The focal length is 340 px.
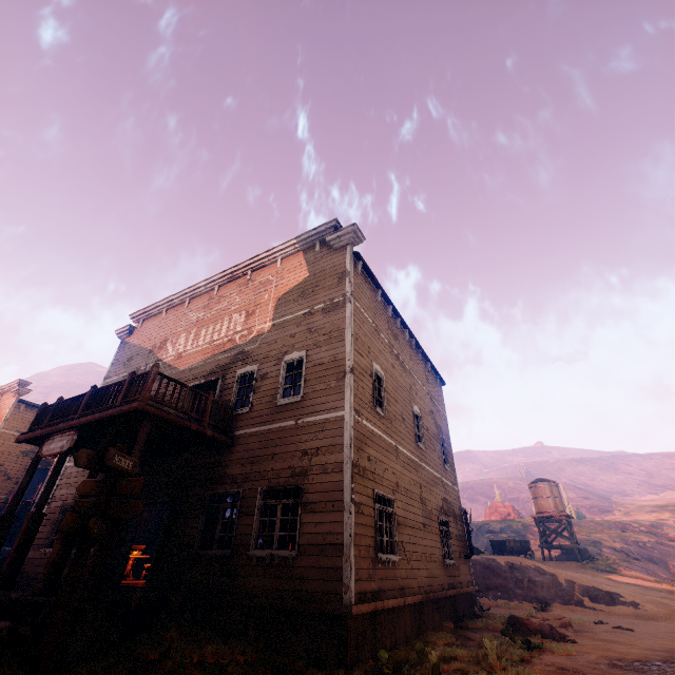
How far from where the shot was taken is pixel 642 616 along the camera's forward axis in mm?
15250

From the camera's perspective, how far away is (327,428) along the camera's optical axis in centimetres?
893

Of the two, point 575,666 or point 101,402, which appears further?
point 101,402

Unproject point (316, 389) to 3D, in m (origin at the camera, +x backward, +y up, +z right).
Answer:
(-9.78, -1.51, -0.60)

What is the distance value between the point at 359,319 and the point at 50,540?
46.5ft

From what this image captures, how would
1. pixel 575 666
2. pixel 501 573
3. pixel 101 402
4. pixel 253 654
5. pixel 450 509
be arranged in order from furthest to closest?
pixel 501 573
pixel 450 509
pixel 101 402
pixel 575 666
pixel 253 654

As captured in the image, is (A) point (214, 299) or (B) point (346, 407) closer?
(B) point (346, 407)

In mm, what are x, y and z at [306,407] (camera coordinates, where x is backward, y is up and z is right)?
(-9664, -2008, -891)

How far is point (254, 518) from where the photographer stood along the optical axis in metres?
8.63

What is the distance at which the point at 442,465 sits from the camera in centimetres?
1584

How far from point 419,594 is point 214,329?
11679 mm

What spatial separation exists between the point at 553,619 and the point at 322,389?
11598 millimetres

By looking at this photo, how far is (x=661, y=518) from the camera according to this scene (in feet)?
173

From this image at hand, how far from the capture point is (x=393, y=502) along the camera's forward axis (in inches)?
384

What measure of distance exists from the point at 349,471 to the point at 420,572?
4988 mm

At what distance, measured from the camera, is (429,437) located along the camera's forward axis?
15.2m

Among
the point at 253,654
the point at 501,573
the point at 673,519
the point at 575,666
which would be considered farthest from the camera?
the point at 673,519

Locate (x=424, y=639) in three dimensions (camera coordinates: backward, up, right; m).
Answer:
(-9.12, -8.17, 2.35)

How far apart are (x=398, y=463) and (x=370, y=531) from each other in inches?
120

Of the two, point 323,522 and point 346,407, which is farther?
point 346,407

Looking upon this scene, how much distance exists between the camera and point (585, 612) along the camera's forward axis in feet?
53.0

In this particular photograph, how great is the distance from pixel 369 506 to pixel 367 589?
1663 mm

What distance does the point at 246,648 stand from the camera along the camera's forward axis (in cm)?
669
